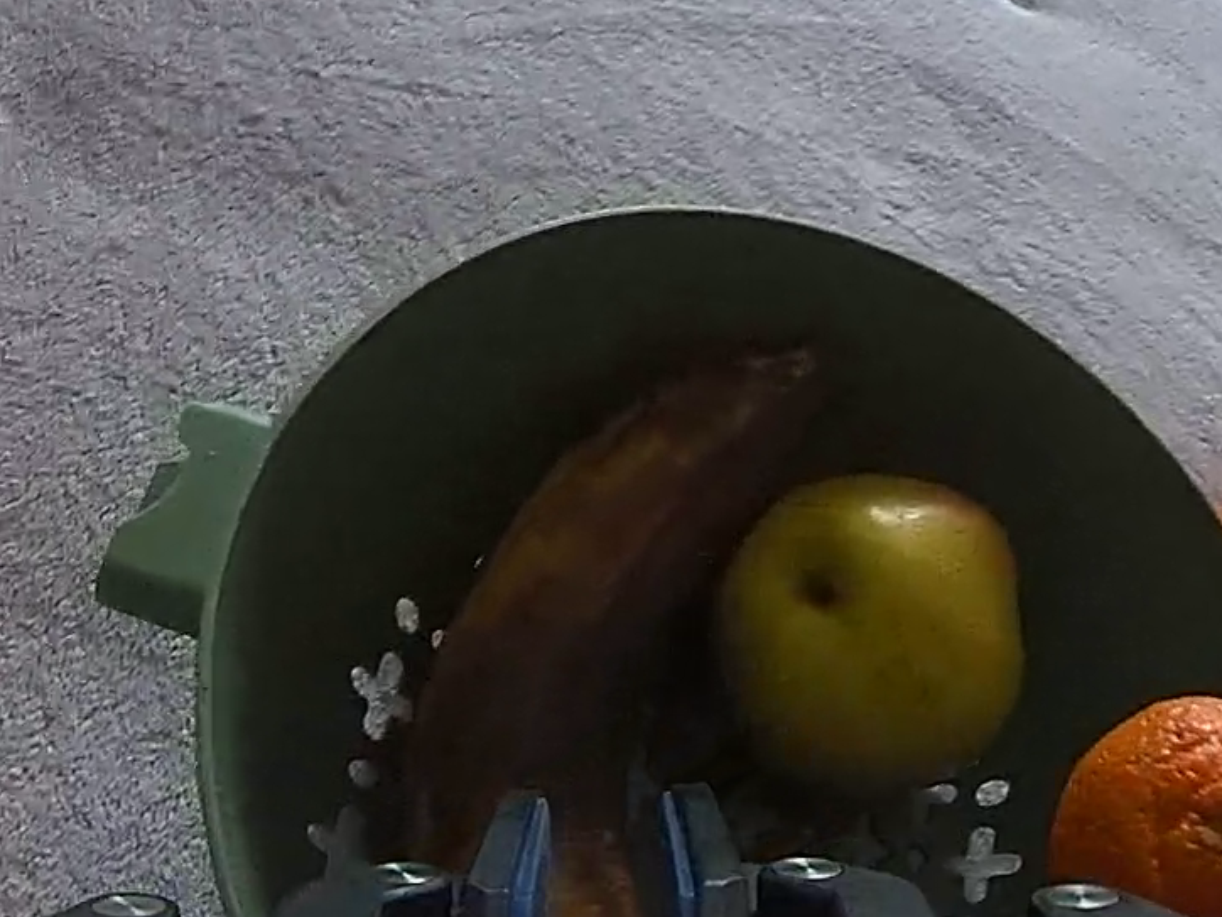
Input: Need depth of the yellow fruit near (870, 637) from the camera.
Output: 8.4 inches
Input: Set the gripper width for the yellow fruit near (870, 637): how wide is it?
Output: 2.2 inches
